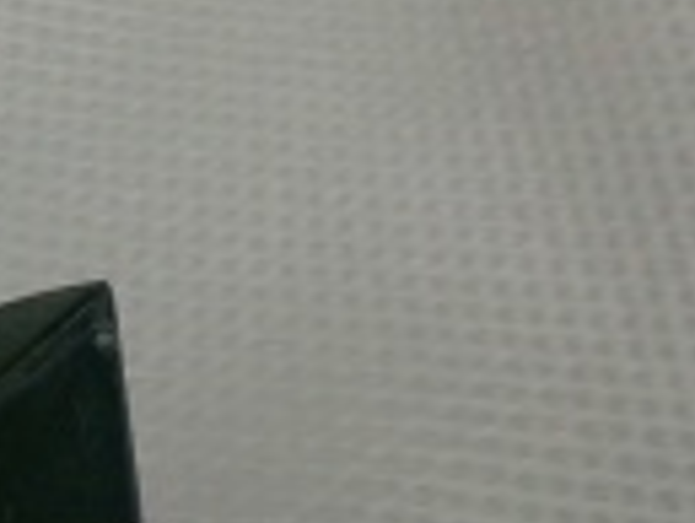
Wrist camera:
Point (169, 428) has a depth from the camera of 145 mm.
The estimated depth of point (692, 35) from the camera is 161 mm.
Between point (121, 115) and point (13, 520), the more distant from the lens is point (121, 115).
The estimated distance from point (299, 186) to point (169, 428) is 37 mm.
